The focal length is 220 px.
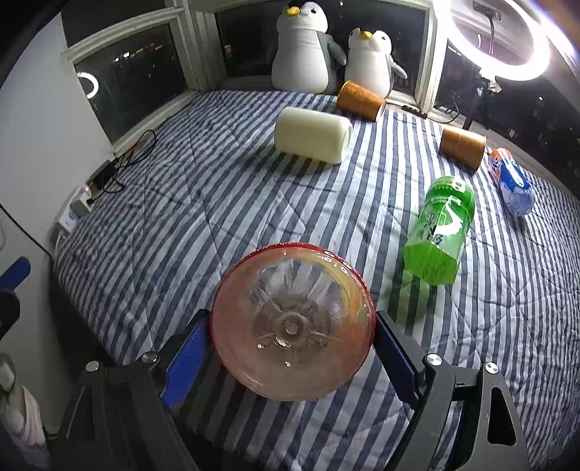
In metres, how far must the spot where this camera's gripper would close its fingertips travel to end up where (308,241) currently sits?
0.124

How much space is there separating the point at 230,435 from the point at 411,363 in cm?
17.7

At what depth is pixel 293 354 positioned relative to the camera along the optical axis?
0.310 feet

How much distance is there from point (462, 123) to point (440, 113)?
71 millimetres

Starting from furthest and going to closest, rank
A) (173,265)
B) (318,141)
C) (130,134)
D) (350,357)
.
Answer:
1. (130,134)
2. (318,141)
3. (173,265)
4. (350,357)

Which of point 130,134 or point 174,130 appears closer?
point 174,130

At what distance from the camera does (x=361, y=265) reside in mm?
223

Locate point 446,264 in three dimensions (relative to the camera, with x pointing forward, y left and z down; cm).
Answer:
(16.5, -13.9, 1.2)

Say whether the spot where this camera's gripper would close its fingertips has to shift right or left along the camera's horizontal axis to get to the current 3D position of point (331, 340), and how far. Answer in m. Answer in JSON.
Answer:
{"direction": "right", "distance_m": 0.018}

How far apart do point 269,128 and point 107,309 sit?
405 millimetres

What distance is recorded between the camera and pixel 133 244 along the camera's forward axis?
0.869 ft

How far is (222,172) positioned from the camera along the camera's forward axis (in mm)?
316

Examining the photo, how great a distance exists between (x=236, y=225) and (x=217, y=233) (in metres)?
0.025

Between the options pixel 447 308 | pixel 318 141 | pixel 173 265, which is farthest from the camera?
pixel 318 141

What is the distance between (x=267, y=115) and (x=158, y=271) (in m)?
0.377

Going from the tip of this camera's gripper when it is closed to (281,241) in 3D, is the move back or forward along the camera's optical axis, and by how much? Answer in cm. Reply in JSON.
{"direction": "forward", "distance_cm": 11.6}

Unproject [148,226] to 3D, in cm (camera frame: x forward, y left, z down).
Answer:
(27.7, 20.6, -3.6)

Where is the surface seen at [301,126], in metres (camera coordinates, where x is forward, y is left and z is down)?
(0.269, -0.015, -0.169)

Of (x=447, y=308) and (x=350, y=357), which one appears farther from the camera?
(x=447, y=308)

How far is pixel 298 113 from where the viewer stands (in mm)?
267

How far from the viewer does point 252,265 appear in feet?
0.328

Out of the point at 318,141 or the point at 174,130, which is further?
the point at 174,130

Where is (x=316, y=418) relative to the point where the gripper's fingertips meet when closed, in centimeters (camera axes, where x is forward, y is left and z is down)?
(2.2, -2.1, 10.6)

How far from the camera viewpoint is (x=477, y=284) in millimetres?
195

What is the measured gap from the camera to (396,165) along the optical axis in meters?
0.302

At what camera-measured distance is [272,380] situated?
9.3cm

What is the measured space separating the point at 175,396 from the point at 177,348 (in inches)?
0.80
